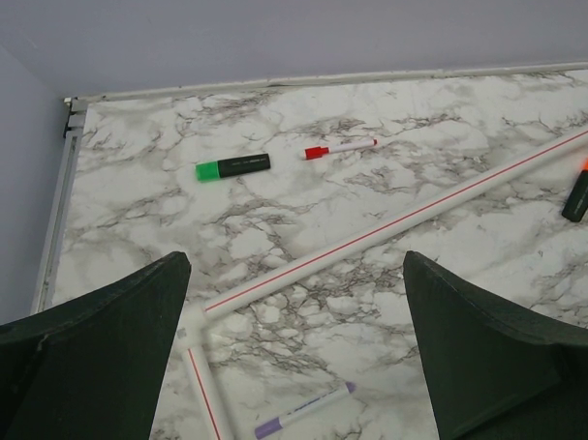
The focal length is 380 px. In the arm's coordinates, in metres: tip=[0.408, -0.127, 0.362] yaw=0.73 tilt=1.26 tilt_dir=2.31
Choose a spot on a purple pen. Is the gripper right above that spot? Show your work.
Purple pen: at (278, 423)
Where the gripper would land: (314, 333)
Gap right in the image ≈ -0.043 m
Gap up in the image ≈ -0.099 m
Image right, in the arm's axes = (cos(yaw), sin(yaw)) = (cos(0.73), sin(0.73)) = (0.745, 0.667)
Image up, in the arm's axes = (-sin(yaw), cos(yaw)) = (-0.667, 0.745)
Move = gap right * image right + gap up * image up = -0.043 * (0.745, 0.667) + (-0.099) * (-0.667, 0.745) = (0.034, -0.102) m
Goal = tip + move = (0.408, -0.127) + (0.034, -0.102) = (0.442, -0.229) m
Length of the move = sqrt(0.034^2 + (-0.102)^2) = 0.108 m
Lined up (within 0.02 m)? 0.108 >= 0.02, so no
